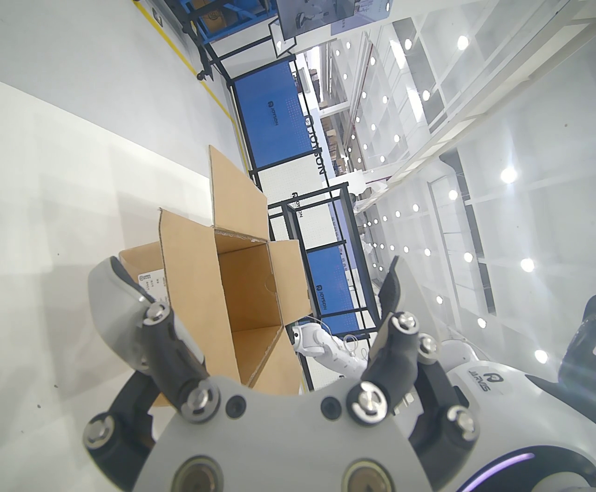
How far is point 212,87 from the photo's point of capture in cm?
260.3

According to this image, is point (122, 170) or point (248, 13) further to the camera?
point (248, 13)

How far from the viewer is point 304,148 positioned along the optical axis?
3.240 meters

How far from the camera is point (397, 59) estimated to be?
159.01 inches

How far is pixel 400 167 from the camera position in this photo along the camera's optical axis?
189.93 inches

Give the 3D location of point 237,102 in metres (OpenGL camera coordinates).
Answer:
(-0.723, 2.237, -3.314)

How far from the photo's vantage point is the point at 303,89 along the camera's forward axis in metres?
3.175

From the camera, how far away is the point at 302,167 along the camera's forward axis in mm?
3291

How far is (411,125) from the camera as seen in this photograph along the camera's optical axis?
14.689 ft

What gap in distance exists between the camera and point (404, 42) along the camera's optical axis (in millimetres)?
3821

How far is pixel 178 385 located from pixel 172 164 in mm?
547

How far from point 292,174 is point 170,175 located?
9.888ft

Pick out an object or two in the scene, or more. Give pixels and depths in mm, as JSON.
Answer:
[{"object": "box", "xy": [233, 289], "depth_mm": 595}]

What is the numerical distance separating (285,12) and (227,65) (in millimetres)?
1235

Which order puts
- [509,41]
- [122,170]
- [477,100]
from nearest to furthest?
1. [122,170]
2. [509,41]
3. [477,100]

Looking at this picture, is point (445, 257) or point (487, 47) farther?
point (445, 257)

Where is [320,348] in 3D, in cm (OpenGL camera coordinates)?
(11.7, -32.2, -72.4)

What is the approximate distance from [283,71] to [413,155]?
3.051 meters
